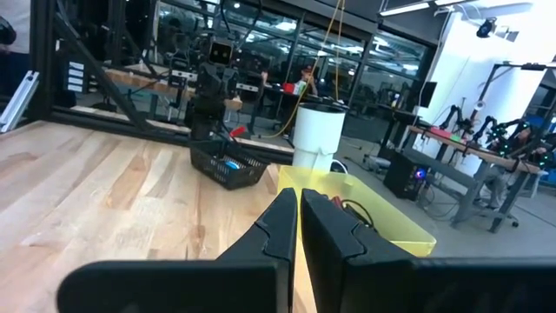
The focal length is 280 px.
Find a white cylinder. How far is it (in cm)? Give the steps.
Location: (319, 122)
Opposite edges: (312, 168), (322, 103)
Size in pixels = sqrt((322 - 312)^2 + (168 - 103)^2) = 66 px
Actual size: about 15.0 cm
Distance from the camera = focal length * actual size / size in pixels = 280 * 15.0 / 66 = 63.6 cm
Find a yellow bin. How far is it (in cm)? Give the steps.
Location: (400, 230)
Opposite edges: (280, 171), (434, 237)
Size in pixels = sqrt((434 - 280)^2 + (237 - 171)^2) = 168 px
Actual size: about 28.0 cm
Distance from the camera = focal length * actual size / size in pixels = 280 * 28.0 / 168 = 46.7 cm
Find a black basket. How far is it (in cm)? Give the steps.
Location: (205, 159)
Opposite edges: (192, 142), (257, 182)
Size in pixels = sqrt((257 - 192)^2 + (182 - 142)^2) = 76 px
Actual size: about 16.9 cm
Distance from the camera = focal length * actual size / size in pixels = 280 * 16.9 / 76 = 62.3 cm
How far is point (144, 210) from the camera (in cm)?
42.1
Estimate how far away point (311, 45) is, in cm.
427.1
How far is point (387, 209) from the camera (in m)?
0.519
